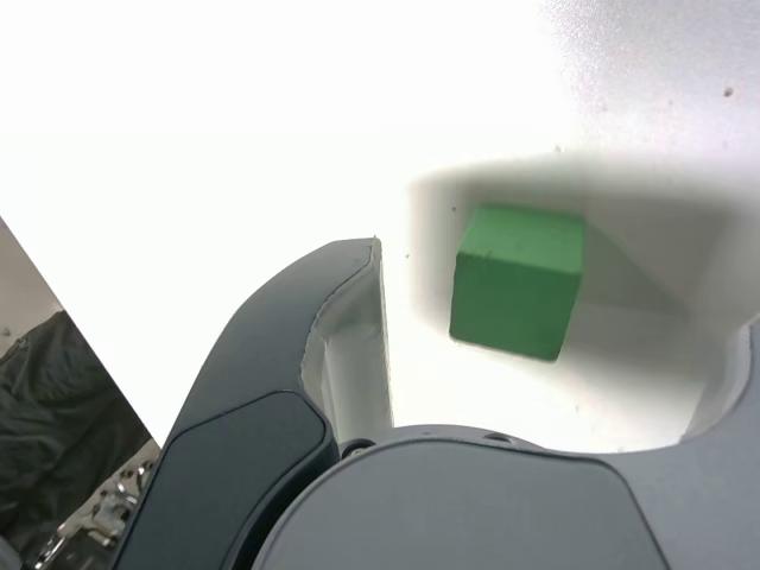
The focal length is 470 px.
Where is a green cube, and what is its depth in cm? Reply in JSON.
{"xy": [518, 272], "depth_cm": 15.2}
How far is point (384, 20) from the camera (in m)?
0.160
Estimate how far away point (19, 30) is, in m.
0.224
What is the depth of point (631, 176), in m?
0.159
